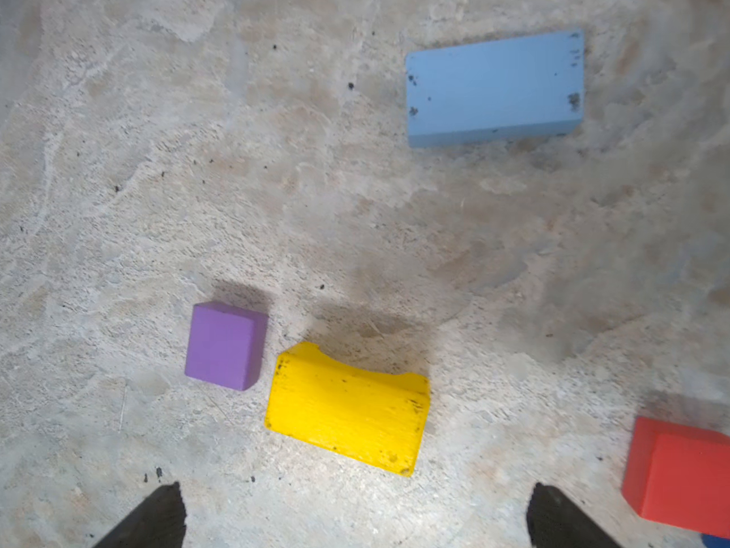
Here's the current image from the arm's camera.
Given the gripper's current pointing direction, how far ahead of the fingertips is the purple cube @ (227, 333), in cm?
Approximately 7.5 centimeters.
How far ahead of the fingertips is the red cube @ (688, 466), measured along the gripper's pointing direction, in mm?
The red cube @ (688, 466) is 30 millimeters ahead.
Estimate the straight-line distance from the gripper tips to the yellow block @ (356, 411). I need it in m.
I'd put it at 0.045 meters.
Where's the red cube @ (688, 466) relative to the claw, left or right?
My answer: right.
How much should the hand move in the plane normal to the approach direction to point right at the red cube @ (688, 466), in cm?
In the gripper's own frame, pointing the fingers straight at the red cube @ (688, 466) calls for a shift of 11.9 centimeters right and 2.3 centimeters down.
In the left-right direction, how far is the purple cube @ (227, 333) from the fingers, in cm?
Roughly 5.1 centimeters left for the purple cube @ (227, 333).
